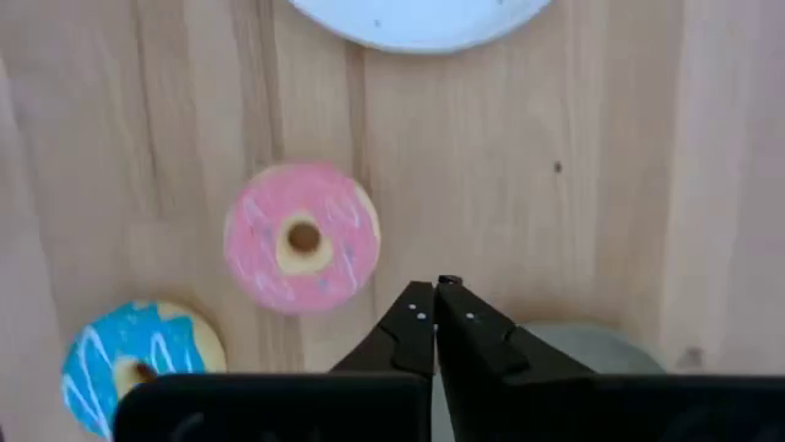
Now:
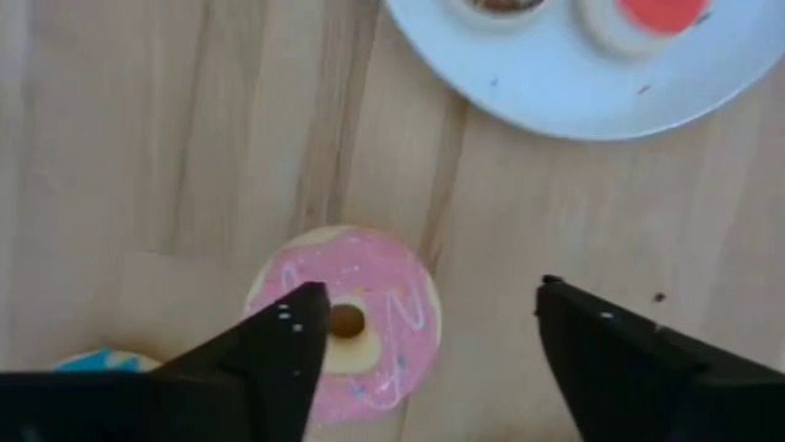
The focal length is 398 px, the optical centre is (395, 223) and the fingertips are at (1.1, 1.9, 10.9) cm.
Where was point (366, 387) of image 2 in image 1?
[327, 277]
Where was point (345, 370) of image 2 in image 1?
[310, 269]
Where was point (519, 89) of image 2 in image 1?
[397, 20]
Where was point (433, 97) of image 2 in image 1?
[332, 50]
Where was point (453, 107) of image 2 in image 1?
[350, 53]
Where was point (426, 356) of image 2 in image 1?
[371, 247]
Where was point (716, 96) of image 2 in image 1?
out of view
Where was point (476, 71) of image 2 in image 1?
[360, 18]
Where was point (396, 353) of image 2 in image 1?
[343, 247]
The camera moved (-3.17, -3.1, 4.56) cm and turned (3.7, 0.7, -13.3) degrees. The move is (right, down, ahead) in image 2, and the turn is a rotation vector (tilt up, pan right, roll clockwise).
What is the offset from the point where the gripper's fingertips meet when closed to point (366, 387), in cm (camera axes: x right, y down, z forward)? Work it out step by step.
In image 1: (327, 277)
Lens distortion: small
With the camera's turn undone = (327, 277) rotated by (-3.7, -0.7, 13.3) degrees = (308, 285)
Shift in y = 285 - 387 = -102 px
Pixels from centre = 285 - 223 = 62 px
Depth = (focal length * move down - pixels from centre * move ahead) / shift = (398 * (-3.1) - 62 * 4.56) / (-102) = (-1233.8 - 282.72) / (-102) = -1516.52 / (-102) = 14.9 cm
Right of the camera = (x - centre x) * depth / focal length = (366 - 395) * 14.9 / 398 = -1.1 cm
Down from the camera = (y - centre y) * depth / focal length = (387 - 223) * 14.9 / 398 = 6.1 cm
From the fingertips = (right, down, depth) - fingertips = (-1.1, 6.1, 14.9) - (1.1, 1.9, 10.9) = (-2.2, 4.2, 4.0) cm
Between the fingers? no
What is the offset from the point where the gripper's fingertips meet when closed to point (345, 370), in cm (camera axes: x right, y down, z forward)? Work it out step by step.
In image 1: (310, 269)
Lens distortion: small
With the camera's turn undone = (310, 269) rotated by (-3.7, -0.7, 13.3) degrees = (293, 274)
Shift in y = 274 - 370 = -96 px
Pixels from centre = 274 - 223 = 51 px
Depth = (focal length * move down - pixels from centre * move ahead) / shift = (398 * (-3.1) - 51 * 4.56) / (-96) = (-1233.8 - 232.56) / (-96) = -1466.36 / (-96) = 15.3 cm
Right of the camera = (x - centre x) * depth / focal length = (345 - 395) * 15.3 / 398 = -1.9 cm
Down from the camera = (y - centre y) * depth / focal length = (370 - 223) * 15.3 / 398 = 5.7 cm
From the fingertips = (right, down, depth) - fingertips = (-1.9, 5.7, 15.3) - (1.1, 1.9, 10.9) = (-3.0, 3.8, 4.4) cm
Between the fingers? no
